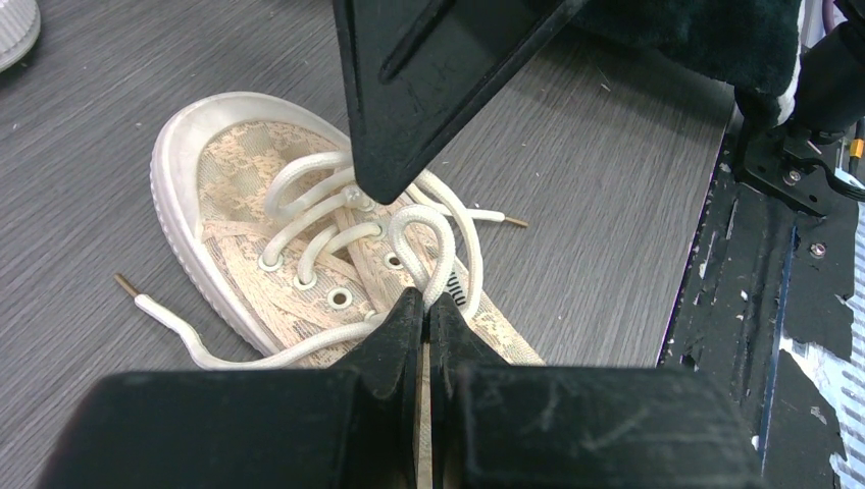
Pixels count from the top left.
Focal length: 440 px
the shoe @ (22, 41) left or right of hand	Left.
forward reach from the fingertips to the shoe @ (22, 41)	14.2 centimeters.
